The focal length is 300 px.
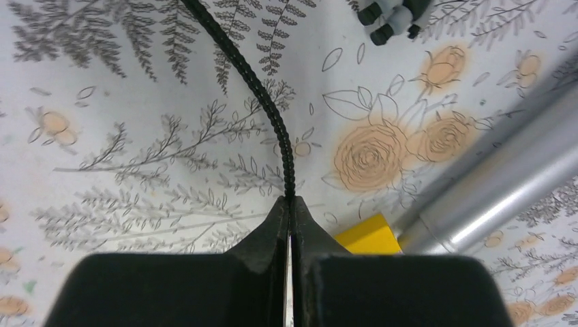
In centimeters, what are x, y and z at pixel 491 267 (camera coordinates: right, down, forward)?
(14.9, 7.5, 21.8)

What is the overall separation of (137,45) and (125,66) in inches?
0.42

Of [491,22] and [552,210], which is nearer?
[491,22]

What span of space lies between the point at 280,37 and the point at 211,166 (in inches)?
2.80

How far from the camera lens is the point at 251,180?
0.159 metres

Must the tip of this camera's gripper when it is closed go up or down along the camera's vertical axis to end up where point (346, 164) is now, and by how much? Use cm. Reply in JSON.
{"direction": "up", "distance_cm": 2.0}

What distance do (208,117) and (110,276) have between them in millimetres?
114

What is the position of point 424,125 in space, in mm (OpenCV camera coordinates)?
(70, -22, 154)

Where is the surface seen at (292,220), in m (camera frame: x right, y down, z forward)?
(0.000, 0.020, 0.111)

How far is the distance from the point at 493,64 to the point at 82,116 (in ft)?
0.642

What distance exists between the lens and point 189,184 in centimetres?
15.6

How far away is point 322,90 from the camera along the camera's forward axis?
0.457ft

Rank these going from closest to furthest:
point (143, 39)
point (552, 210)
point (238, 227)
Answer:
point (143, 39)
point (238, 227)
point (552, 210)

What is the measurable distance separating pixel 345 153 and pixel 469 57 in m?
0.074

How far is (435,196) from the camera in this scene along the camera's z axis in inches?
7.02

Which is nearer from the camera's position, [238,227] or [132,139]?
[132,139]

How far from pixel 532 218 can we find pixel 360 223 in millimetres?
123

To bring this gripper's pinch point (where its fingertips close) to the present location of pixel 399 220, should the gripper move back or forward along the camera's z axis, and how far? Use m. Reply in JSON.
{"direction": "forward", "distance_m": 0.035}

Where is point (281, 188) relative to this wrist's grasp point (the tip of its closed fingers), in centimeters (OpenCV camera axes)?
(-0.5, -0.6, 1.4)

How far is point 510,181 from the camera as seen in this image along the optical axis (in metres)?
0.146

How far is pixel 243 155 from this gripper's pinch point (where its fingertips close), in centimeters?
3.4

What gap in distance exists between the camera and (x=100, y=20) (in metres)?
0.115

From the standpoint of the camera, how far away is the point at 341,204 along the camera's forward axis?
0.173m

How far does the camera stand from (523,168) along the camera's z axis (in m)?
0.144

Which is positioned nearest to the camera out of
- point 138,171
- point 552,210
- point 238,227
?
point 138,171

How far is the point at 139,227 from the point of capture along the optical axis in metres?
0.165
